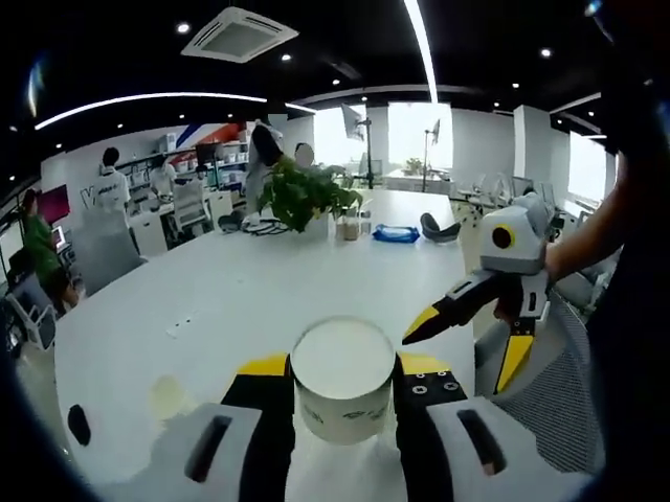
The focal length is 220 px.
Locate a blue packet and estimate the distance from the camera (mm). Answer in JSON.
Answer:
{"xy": [396, 234], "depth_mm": 824}

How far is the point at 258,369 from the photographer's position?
0.292ft

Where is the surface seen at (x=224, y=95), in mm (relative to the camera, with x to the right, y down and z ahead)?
(-2241, -2985, 3062)

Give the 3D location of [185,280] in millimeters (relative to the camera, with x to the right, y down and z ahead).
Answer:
(-508, 102, 593)

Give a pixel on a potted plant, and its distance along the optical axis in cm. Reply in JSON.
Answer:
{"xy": [298, 194], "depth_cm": 72.1}

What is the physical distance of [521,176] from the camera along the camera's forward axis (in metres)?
3.25

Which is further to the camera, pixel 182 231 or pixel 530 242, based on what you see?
pixel 182 231

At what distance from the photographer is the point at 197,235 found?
2.60 meters

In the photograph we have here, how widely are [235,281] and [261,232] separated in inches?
17.33

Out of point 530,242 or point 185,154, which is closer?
point 530,242

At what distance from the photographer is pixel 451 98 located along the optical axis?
4.08m

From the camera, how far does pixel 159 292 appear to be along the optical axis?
522 millimetres

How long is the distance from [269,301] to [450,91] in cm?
542.3

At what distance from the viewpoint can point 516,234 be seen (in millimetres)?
168

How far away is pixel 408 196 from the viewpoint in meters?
1.72

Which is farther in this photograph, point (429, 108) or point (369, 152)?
point (429, 108)

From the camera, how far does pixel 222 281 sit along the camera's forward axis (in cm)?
59.2

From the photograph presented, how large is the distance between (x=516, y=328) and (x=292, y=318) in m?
0.42

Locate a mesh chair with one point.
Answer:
[555,397]

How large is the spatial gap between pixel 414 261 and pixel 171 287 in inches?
31.16

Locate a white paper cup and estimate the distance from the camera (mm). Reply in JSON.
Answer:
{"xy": [343, 379], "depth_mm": 86}
